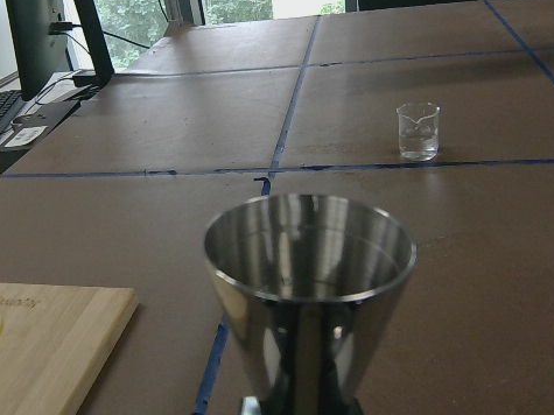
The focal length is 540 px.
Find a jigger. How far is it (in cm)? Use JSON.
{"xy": [300, 316], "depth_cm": 17.4}
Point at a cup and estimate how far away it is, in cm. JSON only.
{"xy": [416, 117], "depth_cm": 68.9}
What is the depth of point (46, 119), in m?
1.06
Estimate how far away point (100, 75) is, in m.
1.21
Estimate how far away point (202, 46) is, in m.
1.27
